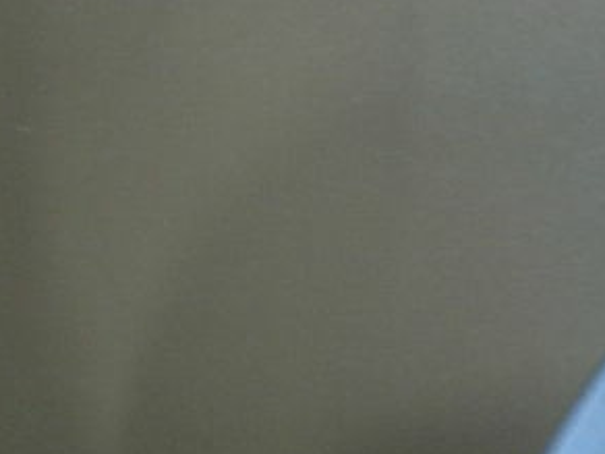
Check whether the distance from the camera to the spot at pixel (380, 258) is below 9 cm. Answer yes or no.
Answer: No.
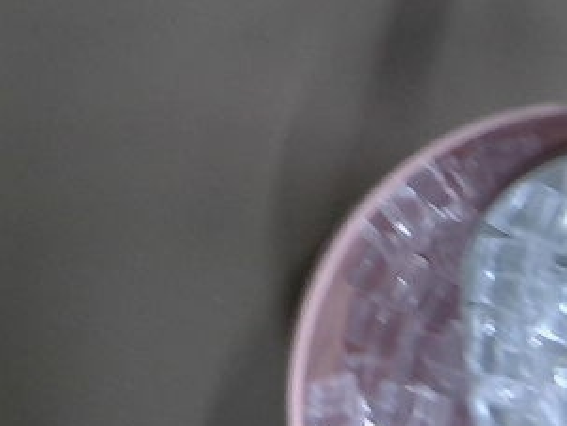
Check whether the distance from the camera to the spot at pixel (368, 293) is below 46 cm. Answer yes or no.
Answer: Yes.
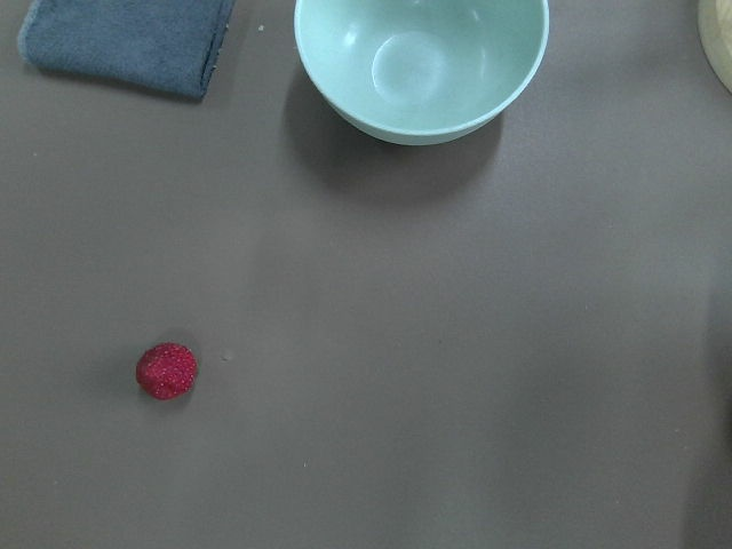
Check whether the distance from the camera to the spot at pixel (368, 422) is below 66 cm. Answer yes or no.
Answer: Yes.
